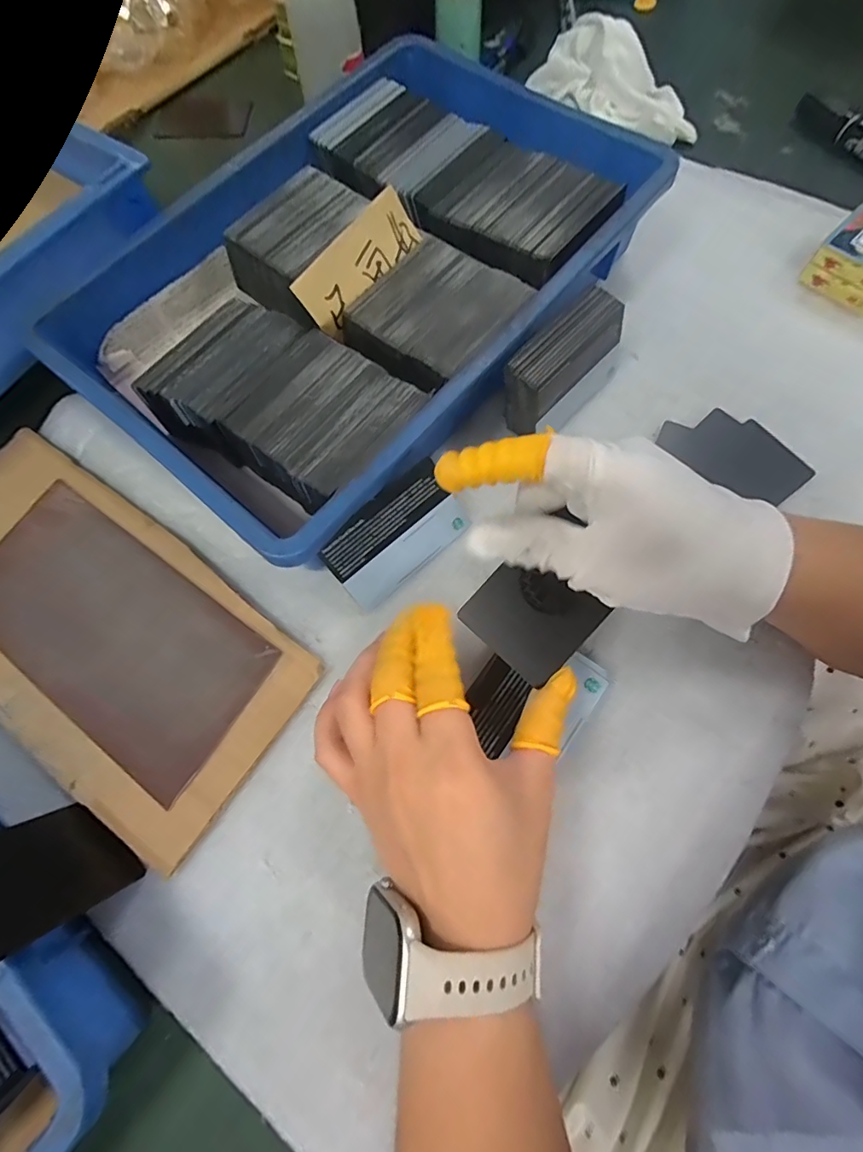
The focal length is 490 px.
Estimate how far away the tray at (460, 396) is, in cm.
33.2
